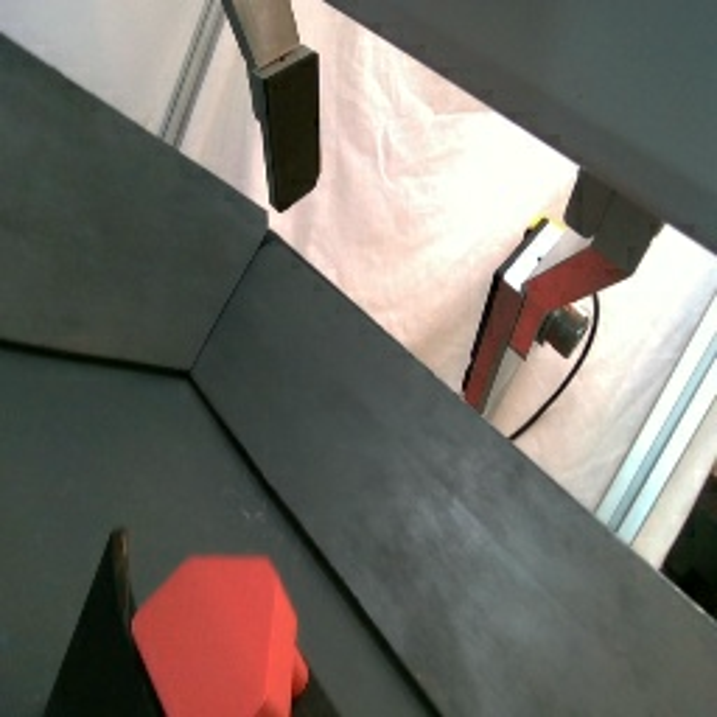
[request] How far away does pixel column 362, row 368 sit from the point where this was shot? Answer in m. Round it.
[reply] The estimated depth of pixel column 362, row 368 from the camera is 0.50 metres.
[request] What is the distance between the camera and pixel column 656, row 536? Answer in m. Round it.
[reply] The estimated depth of pixel column 656, row 536 from the camera is 0.45 metres.
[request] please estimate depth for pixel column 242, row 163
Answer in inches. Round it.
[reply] The camera is separated from pixel column 242, row 163 by 32 inches.
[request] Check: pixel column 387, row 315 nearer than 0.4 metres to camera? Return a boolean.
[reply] false
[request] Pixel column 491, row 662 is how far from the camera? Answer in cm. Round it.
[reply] The distance between the lens and pixel column 491, row 662 is 34 centimetres.
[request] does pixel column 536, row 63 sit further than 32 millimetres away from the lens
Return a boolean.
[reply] true
